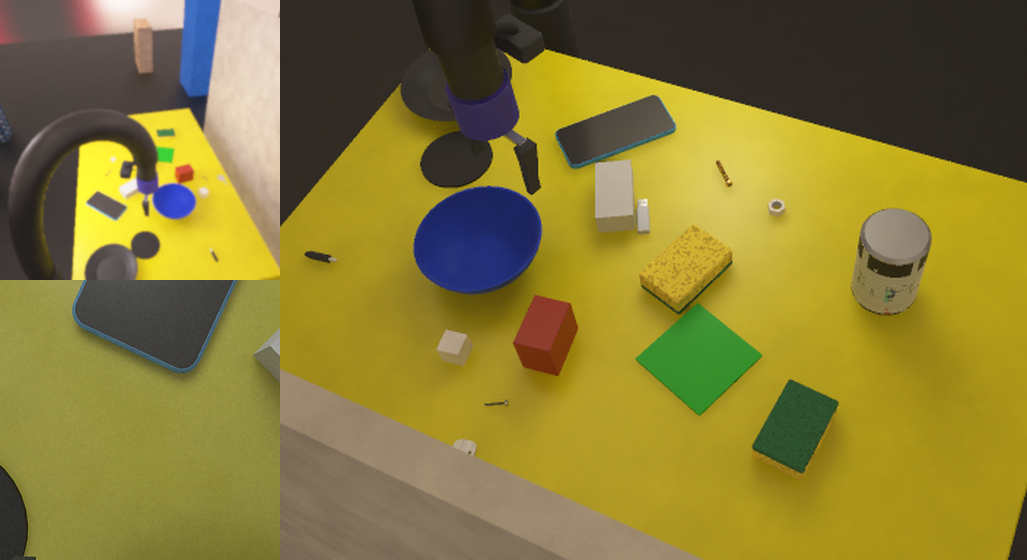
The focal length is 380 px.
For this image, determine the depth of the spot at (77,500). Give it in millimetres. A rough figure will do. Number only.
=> 213
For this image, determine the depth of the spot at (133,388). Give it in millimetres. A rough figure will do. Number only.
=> 210
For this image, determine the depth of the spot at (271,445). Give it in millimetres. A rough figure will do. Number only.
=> 209
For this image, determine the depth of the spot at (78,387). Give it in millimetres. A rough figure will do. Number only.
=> 210
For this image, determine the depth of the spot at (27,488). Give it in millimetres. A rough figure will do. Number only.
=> 213
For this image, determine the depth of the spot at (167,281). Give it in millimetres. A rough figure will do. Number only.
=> 199
